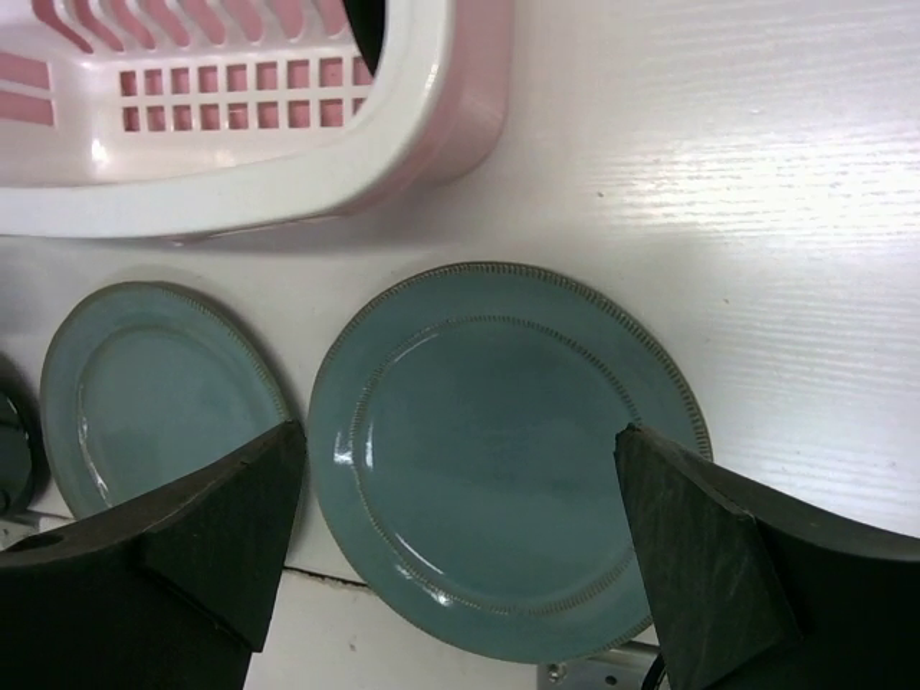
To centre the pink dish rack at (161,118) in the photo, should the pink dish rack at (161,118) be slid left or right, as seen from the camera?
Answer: Right.
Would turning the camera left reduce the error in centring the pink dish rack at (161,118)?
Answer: Yes.
